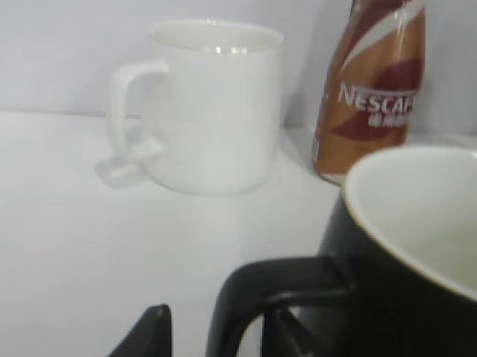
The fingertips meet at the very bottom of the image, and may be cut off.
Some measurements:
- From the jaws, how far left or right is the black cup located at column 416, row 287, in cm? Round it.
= right by 4
